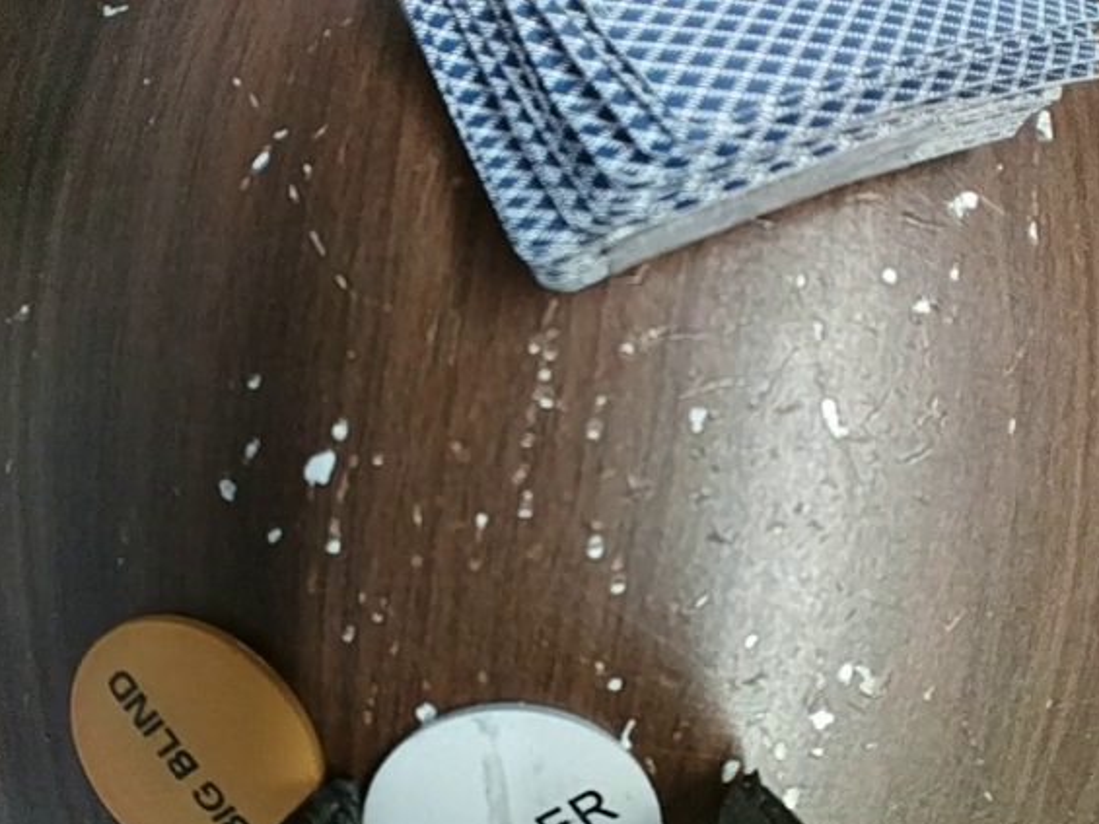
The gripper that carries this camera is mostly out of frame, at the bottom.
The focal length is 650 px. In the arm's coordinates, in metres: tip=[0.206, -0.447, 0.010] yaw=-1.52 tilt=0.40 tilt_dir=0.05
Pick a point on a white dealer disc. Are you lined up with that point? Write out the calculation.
White dealer disc: pixel (514, 815)
Going straight down, the gripper lands at: (542, 817)
Error right in the picture ≈ -0.004 m
Error up in the picture ≈ 0.002 m
Picture right, in the arm's axes = (cos(yaw), sin(yaw)) = (cos(-1.52), sin(-1.52)) = (0.051, -0.999)
Picture up, in the arm's axes = (-sin(yaw), cos(yaw)) = (0.999, 0.051)
Move = error right × picture right + error up × picture up = -0.004 × (0.051, -0.999) + 0.002 × (0.999, 0.051) = (0.002, 0.004) m
Target = tip + move = (0.206, -0.447) + (0.002, 0.004) = (0.208, -0.443) m
Length of the move = √(0.002² + 0.004²) = 0.004 m
Lined up (within 0.02 m)? 0.004 < 0.02, so yes
